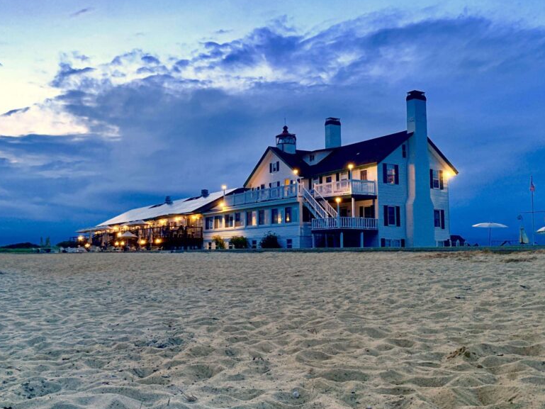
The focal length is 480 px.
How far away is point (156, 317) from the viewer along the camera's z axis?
6990 mm

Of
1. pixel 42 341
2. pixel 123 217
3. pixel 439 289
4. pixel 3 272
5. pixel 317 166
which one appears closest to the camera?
pixel 42 341

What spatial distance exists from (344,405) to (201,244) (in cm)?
3999

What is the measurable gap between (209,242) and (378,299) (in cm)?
3530

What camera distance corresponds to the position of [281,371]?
443 cm

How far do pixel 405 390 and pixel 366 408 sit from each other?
1.54 ft

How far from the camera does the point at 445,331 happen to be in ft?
18.5

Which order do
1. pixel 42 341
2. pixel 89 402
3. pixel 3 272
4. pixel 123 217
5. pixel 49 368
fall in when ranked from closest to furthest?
pixel 89 402
pixel 49 368
pixel 42 341
pixel 3 272
pixel 123 217

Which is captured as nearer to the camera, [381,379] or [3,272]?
[381,379]

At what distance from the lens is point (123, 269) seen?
52.9 feet

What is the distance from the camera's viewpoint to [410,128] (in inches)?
1299

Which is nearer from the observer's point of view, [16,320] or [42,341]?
[42,341]

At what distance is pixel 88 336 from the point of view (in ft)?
19.3

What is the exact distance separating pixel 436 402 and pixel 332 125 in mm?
36755

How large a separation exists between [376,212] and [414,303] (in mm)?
24305

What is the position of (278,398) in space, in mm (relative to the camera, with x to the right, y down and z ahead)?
(40, 1508, 3743)

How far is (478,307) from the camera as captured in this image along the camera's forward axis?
6.85m

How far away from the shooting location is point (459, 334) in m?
5.45

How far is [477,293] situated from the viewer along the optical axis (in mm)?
7959

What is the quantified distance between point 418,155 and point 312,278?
2382cm

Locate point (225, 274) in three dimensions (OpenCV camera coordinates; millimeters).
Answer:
(-1279, 1906, 12894)

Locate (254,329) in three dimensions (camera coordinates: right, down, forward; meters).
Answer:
(-0.24, 1.60, 6.09)

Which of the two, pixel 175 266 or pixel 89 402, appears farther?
pixel 175 266
